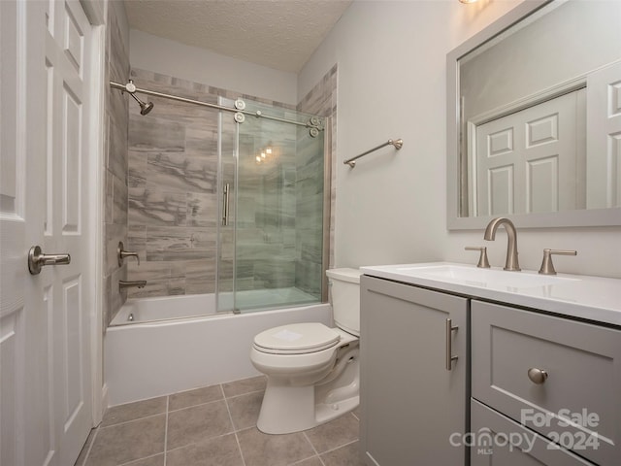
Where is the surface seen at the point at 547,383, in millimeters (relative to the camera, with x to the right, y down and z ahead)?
(459, 292, 524)

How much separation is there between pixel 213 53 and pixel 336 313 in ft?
8.56

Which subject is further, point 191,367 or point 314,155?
point 314,155

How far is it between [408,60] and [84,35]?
1.58 meters

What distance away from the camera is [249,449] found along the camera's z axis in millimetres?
1199

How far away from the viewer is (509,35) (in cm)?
105

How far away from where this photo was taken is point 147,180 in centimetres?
235

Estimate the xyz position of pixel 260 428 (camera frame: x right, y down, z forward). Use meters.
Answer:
(-0.24, 0.95, 1.32)

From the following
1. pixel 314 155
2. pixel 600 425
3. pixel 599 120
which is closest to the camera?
pixel 600 425

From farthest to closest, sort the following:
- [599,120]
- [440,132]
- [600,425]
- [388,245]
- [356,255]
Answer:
[356,255] → [388,245] → [440,132] → [599,120] → [600,425]

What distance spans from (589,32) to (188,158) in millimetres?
2590

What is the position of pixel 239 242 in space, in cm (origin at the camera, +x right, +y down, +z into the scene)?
(-52, 7, 197)

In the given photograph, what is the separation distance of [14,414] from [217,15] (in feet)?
8.39

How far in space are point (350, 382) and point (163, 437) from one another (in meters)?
1.00

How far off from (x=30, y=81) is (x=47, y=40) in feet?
0.91

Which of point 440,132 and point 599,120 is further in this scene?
point 440,132

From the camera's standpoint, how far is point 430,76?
1.37 metres

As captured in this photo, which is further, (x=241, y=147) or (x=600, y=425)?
(x=241, y=147)

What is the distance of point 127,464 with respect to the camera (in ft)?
3.66

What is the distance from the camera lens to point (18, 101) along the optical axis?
2.19ft

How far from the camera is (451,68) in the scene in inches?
49.2

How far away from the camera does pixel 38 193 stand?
779 millimetres

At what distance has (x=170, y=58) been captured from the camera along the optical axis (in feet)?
7.98
